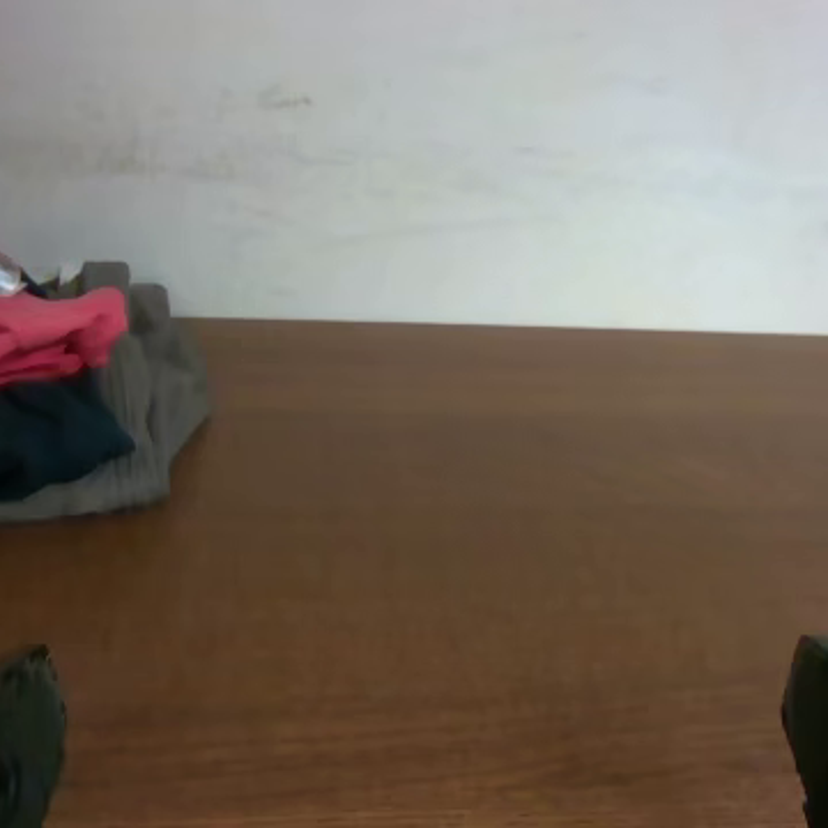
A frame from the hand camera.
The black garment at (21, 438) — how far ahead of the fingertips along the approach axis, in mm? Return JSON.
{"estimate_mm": 230}
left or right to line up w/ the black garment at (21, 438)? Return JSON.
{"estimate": "left"}
